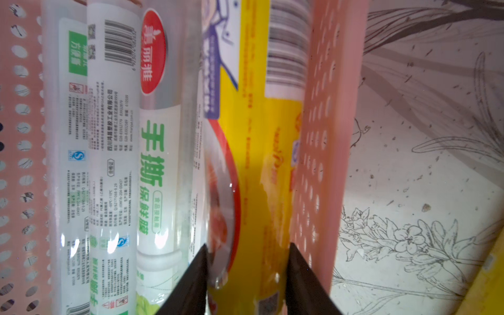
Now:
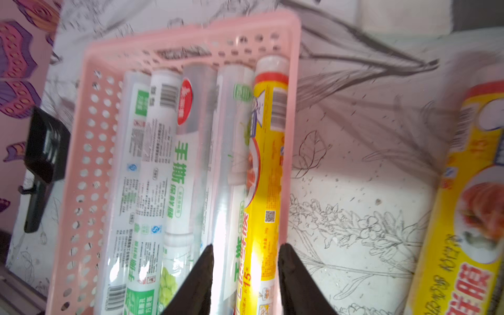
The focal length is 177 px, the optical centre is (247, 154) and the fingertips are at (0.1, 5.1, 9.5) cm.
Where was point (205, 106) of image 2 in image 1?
[187, 63]
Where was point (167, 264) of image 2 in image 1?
[145, 292]
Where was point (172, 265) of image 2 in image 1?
[153, 293]
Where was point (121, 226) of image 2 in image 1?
[73, 235]
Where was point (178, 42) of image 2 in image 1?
out of view
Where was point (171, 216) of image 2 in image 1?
[146, 231]
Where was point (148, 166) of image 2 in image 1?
[97, 156]
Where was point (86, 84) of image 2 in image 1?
out of view
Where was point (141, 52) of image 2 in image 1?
out of view
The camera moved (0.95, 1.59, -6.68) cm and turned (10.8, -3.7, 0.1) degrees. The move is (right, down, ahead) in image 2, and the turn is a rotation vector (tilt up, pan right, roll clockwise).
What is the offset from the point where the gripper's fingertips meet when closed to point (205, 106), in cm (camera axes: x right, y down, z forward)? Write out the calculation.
In image 1: (187, 63)
Lens distortion: small
Corrected for the turn = (187, 63) rotated by (-10.8, 3.7, -0.1) degrees = (203, 103)
Parallax in y = 103 - 106 = -3 px, too small to triangulate
Depth by eye: about 20.1 cm
Right of the camera: about -4.8 cm
Down from the camera: about -5.0 cm
Offset = (right, down, depth) - fingertips = (-4.8, -5.0, 20.1) - (0.1, 5.1, 9.5) = (-4.9, -10.1, 10.6) cm
Is that point where the fingertips would close? no
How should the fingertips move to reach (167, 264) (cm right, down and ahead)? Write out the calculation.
In image 1: (145, 292)
Lens distortion: small
Corrected for the turn = (145, 292) rotated by (-10.8, 3.7, -0.1) degrees = (143, 349)
Parallax in y = 349 - 264 = 85 px
Pixels from centre = 349 - 154 = 195 px
Depth = (focal length * move down - pixels from centre * move ahead) / parallax = (177 * 1.59 - 195 * (-6.68)) / 85 = (281.43 - (-1302.6)) / 85 = 1584.03 / 85 = 18.6 cm
Right of the camera: about -8.4 cm
Down from the camera: about 10.8 cm
Offset = (right, down, depth) - fingertips = (-8.4, 10.8, 18.6) - (0.1, 5.1, 9.5) = (-8.5, 5.7, 9.1) cm
Is that point where the fingertips would close? no
